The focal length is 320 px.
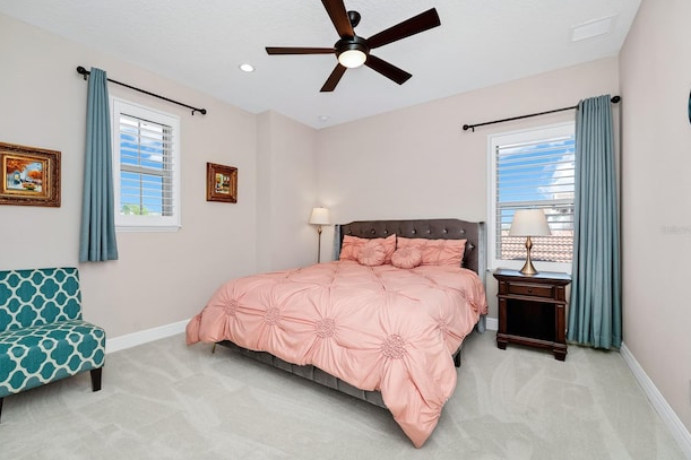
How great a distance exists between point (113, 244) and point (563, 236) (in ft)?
14.6

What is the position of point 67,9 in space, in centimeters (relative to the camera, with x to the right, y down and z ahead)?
(-213, -169, 241)

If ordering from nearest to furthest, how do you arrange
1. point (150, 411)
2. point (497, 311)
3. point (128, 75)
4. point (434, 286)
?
point (150, 411) → point (434, 286) → point (128, 75) → point (497, 311)

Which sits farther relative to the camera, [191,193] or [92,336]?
[191,193]

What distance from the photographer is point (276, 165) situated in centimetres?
445

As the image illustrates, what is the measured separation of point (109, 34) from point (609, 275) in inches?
191

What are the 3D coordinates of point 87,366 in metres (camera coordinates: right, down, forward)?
(-1.79, 0.95, 2.19)

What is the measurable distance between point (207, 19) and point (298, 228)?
2847 mm

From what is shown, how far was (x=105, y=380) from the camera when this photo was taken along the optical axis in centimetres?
241

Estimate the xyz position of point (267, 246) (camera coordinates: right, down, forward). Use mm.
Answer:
(-1080, 233, 4389)

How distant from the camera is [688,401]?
168cm

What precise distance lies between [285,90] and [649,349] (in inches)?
160

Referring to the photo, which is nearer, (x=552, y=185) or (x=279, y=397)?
(x=279, y=397)

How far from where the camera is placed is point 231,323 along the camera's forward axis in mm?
2596

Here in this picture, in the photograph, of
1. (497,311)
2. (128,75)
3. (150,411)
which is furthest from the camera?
(497,311)

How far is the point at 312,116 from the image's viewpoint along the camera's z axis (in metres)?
4.69

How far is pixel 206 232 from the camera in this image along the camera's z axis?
154 inches

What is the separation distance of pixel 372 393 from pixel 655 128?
2535mm

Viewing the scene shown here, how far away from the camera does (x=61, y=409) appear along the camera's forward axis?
2.02 m

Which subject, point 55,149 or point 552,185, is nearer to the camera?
point 55,149

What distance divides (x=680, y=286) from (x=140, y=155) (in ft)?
14.4

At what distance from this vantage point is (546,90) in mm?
3449

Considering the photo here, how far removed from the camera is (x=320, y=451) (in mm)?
1666
